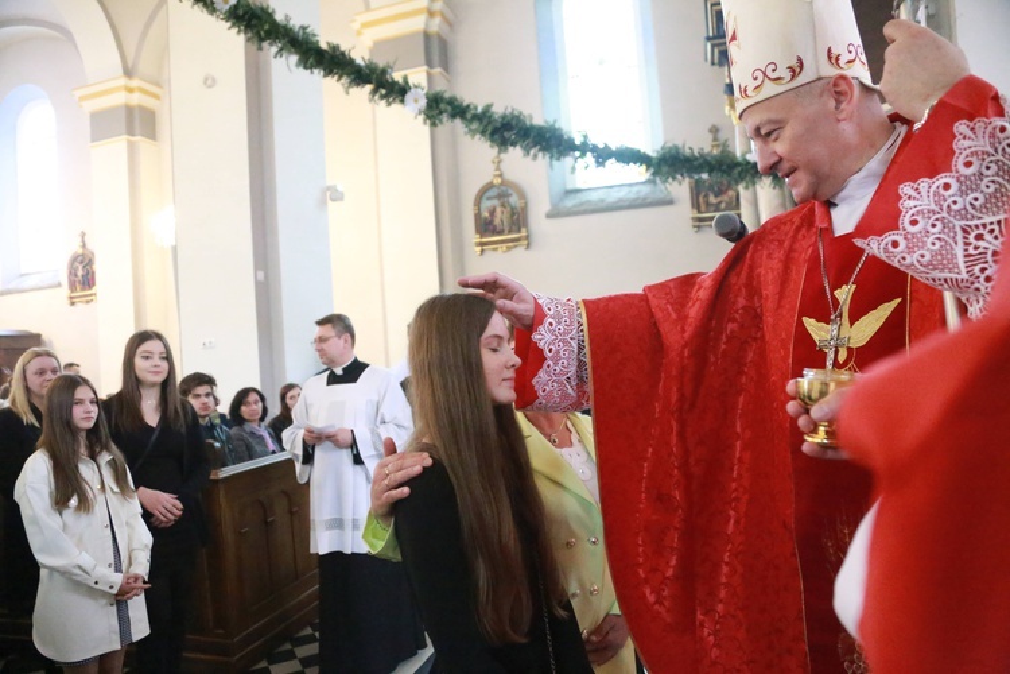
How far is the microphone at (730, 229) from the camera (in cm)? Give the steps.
Edges: (719, 213), (738, 241)
Actual size across the view ≈ 9.4 cm
Apparent size = √((738 - 719)² + (241 - 213)²) = 34 px
Focal length ≈ 690 px
Depth = focal length × actual size / apparent size = 690 × 9.4 / 34 = 190.8 cm
